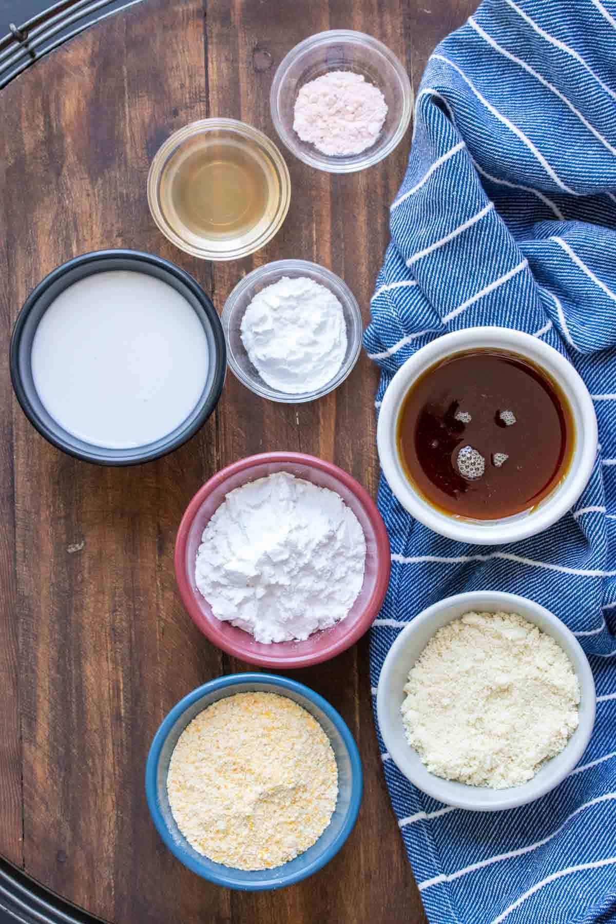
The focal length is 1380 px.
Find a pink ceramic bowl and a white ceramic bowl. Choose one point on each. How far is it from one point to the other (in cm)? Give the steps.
Pink ceramic bowl: pixel (318, 639), depth ≈ 71.4 cm
White ceramic bowl: pixel (410, 657), depth ≈ 71.1 cm
Gap across the image ≈ 4.8 cm
Depth gap = 71.4 − 71.1 = 0.3 cm
Distance = √(gap across the image² + depth gap²) = √(4.8² + 0.3²) = 4.8 cm
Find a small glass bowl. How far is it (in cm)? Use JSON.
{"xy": [234, 140], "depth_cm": 75.0}
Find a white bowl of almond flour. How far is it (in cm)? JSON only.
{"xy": [486, 701], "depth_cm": 71.0}
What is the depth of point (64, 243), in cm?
74.8
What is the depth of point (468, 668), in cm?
71.1
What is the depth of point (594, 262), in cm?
71.6
